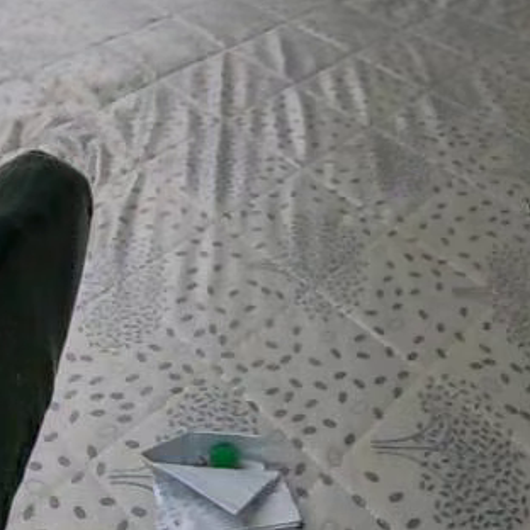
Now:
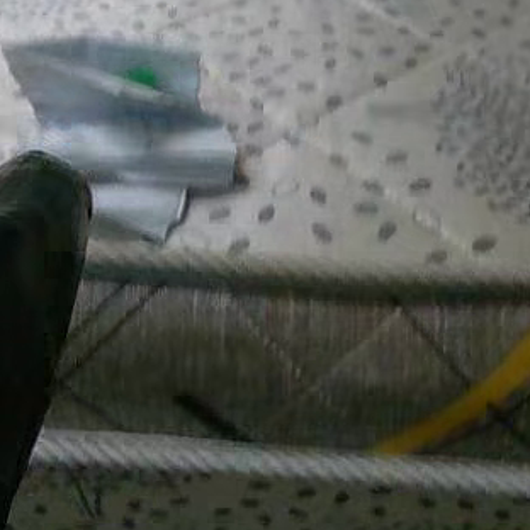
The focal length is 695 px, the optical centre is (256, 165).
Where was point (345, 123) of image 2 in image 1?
[359, 461]
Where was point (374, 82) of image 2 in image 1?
[374, 415]
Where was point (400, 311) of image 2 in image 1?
out of view
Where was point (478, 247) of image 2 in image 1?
out of view
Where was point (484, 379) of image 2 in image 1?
out of view
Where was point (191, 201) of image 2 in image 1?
out of view
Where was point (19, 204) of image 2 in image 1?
on the gripper
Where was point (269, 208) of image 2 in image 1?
out of view
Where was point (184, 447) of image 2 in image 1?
out of view
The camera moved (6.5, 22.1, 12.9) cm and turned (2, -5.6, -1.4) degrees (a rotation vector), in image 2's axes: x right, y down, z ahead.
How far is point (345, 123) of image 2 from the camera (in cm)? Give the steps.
Same point in image 1: (359, 461)
Lens distortion: small
Corrected for the turn = (359, 461) rotated by (-2, 5.6, 1.4) degrees = (424, 500)
Disparity in y = 500 - 123 = 377 px
Pixels from centre = 500 - 165 = 335 px
Depth = (focal length × move down - pixels from centre × move ahead) / disparity = (695 × 22.1 - 335 × 12.9) / 377 = (15359.5 - 4321.5) / 377 = 11038 / 377 = 29.3 cm
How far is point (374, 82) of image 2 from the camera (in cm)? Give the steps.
Same point in image 1: (374, 415)
Lens distortion: small
Corrected for the turn = (374, 415) rotated by (-2, 5.6, 1.4) degrees = (441, 452)
Disparity in y = 452 - 82 = 370 px
Pixels from centre = 452 - 165 = 287 px
Depth = (focal length × move down - pixels from centre × move ahead) / disparity = (695 × 22.1 - 287 × 12.9) / 370 = (15359.5 - 3702.3) / 370 = 11657.2 / 370 = 31.5 cm
